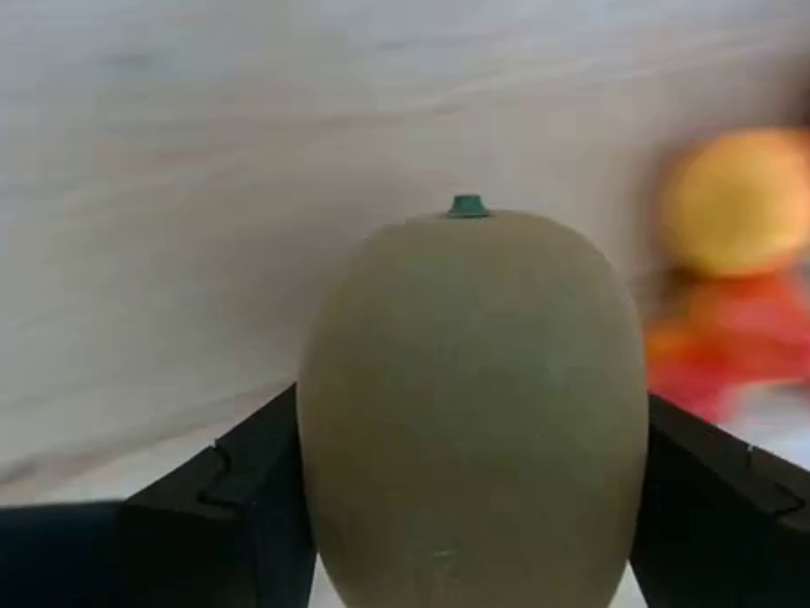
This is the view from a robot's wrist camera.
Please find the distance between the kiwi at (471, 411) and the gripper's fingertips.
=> ~4.3 cm
